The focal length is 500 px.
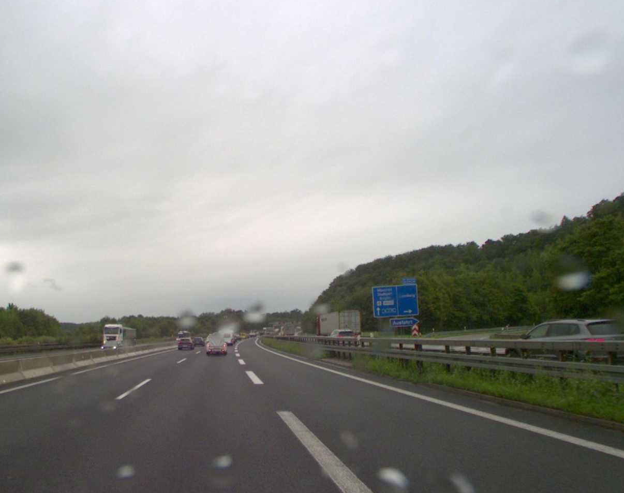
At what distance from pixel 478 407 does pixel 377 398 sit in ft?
7.71

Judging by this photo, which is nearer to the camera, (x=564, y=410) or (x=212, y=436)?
(x=212, y=436)

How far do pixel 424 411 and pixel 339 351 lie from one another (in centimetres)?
2113

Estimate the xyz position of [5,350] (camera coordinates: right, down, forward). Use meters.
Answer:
(-31.85, 10.27, 46.19)

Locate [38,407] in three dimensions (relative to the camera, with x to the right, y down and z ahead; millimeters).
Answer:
(-6093, 3462, 9863)

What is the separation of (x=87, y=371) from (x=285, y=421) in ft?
55.8

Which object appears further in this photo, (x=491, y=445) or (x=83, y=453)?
(x=491, y=445)

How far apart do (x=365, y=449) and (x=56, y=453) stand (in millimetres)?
4133

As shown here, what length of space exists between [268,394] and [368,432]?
5.45 metres

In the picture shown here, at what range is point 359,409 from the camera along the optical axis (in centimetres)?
1026

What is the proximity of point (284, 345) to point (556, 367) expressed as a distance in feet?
146

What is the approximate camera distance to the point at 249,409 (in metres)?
9.91

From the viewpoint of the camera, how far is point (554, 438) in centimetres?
772

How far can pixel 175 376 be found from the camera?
60.3 ft

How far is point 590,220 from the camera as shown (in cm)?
4635

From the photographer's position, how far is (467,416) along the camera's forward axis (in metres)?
9.55

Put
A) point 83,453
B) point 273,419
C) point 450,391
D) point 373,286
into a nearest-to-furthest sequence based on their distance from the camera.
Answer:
point 83,453
point 273,419
point 450,391
point 373,286

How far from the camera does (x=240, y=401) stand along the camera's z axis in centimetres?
1121

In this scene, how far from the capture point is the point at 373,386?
14.9 metres

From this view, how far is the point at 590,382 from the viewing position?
966 cm

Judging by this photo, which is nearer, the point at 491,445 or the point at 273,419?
the point at 491,445

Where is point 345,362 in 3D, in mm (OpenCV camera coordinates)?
(1586, 5950, 26185)

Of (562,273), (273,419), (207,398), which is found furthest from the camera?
(562,273)
